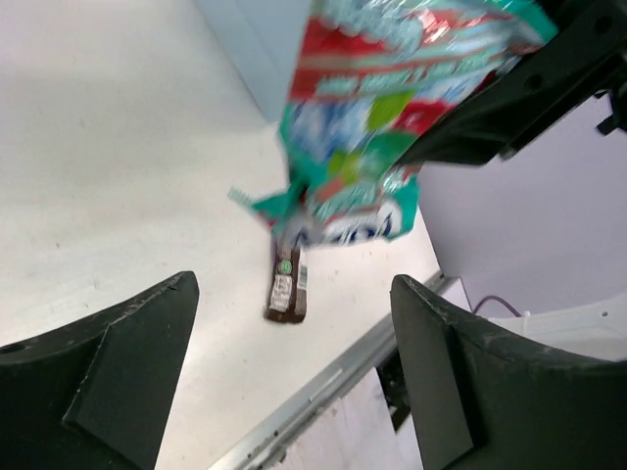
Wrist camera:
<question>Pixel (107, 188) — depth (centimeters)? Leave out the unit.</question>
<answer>35.9</answer>
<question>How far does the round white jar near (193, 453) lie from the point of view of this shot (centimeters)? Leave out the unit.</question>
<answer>No round white jar in view.</answer>
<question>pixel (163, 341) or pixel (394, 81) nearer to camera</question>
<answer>pixel (163, 341)</answer>
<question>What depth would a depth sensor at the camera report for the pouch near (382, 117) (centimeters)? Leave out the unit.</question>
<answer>17.2</answer>
